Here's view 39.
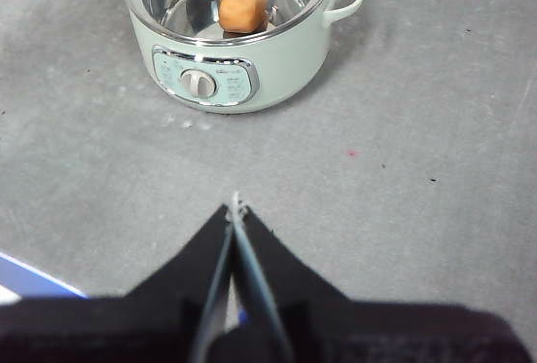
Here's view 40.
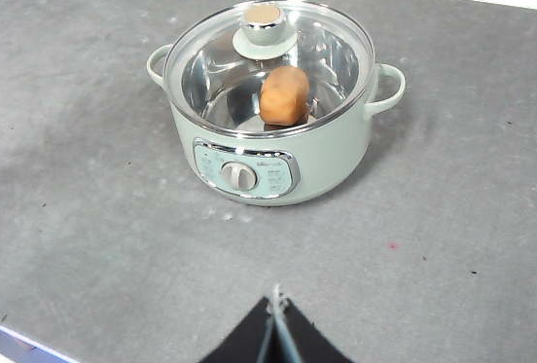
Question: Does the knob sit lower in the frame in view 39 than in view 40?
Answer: No.

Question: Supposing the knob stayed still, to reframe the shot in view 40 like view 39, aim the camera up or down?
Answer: Down.

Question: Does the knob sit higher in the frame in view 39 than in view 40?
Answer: Yes.

